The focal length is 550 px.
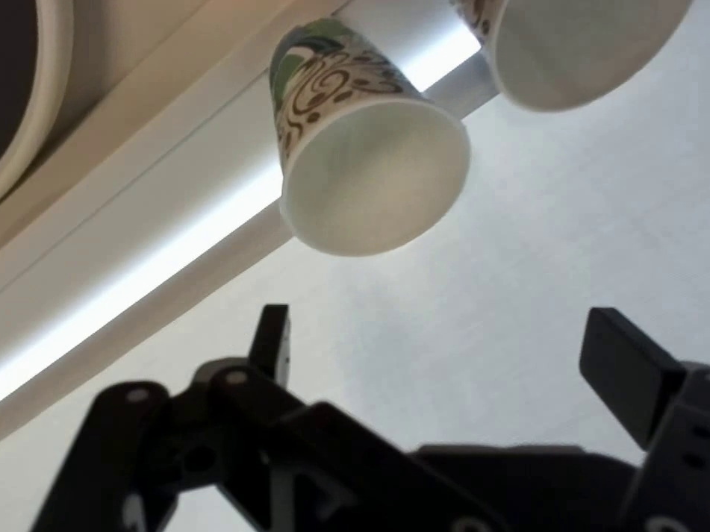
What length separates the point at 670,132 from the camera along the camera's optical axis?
0.238 m

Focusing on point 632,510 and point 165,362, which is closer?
point 632,510

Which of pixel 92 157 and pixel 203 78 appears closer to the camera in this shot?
pixel 203 78

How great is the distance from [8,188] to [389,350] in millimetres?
308

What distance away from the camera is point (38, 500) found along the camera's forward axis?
36.4 cm

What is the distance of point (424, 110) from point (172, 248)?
0.742 feet

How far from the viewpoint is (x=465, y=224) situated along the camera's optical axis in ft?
0.895

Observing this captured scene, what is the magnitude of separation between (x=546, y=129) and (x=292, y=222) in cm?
13.3

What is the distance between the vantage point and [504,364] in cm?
23.8

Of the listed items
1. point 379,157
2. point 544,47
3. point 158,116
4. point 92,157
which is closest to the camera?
point 544,47

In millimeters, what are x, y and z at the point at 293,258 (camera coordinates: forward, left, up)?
(328, 37, 4)

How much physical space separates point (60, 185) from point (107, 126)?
51 mm

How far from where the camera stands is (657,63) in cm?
25.4

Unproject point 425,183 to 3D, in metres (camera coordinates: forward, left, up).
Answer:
(0.257, -0.032, 0.038)

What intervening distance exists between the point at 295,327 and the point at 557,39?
188mm

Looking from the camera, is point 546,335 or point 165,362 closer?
point 546,335

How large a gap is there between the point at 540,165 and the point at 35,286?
13.09 inches

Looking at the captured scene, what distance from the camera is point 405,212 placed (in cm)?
26.3

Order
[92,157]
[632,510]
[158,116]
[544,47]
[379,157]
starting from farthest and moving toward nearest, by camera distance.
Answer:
[92,157], [158,116], [379,157], [544,47], [632,510]

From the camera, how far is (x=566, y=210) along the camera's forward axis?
0.813ft

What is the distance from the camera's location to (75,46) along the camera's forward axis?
36.5 cm

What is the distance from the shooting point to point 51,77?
346mm

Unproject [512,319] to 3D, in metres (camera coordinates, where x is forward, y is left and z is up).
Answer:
(0.243, -0.069, -0.024)
